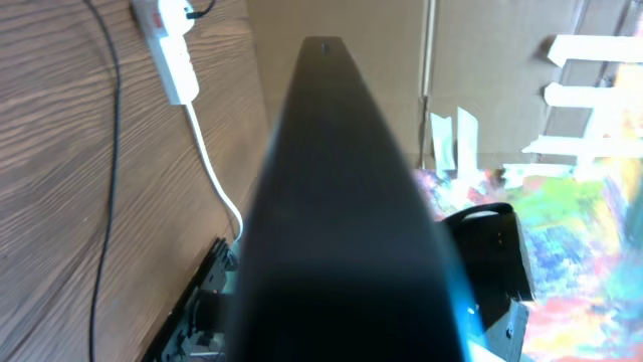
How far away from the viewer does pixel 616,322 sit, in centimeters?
Approximately 119.5cm.
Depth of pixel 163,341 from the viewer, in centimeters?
Maybe 48.9cm.
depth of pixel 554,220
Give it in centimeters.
Close to 99.4cm.
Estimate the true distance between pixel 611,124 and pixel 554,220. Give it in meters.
That's roughly 0.321m.
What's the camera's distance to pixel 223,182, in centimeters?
69.4cm from the camera.
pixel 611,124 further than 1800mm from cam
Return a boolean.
false
